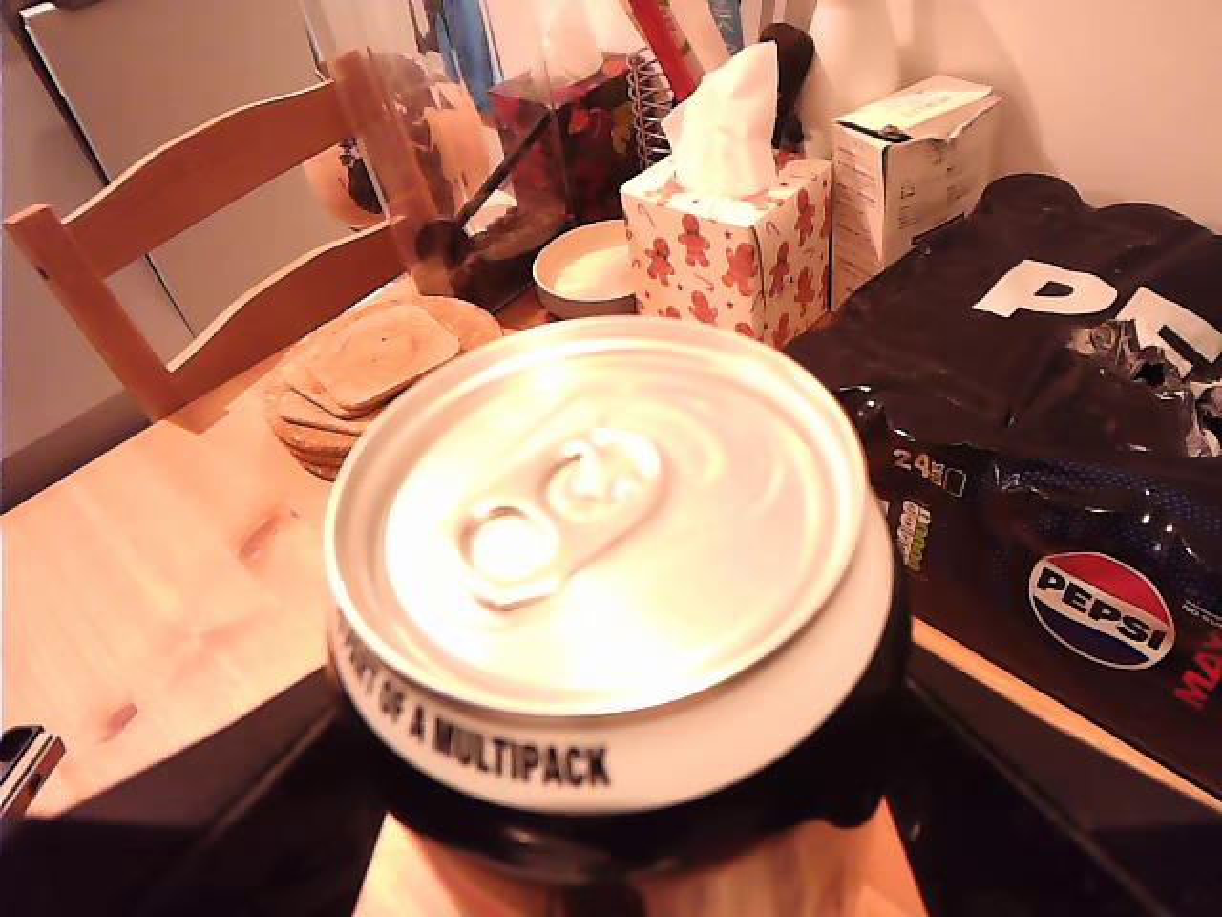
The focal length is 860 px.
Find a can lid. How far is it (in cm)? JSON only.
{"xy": [604, 511], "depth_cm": 7.9}
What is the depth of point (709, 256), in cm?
57.8
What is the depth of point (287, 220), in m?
1.879
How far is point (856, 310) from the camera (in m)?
0.475
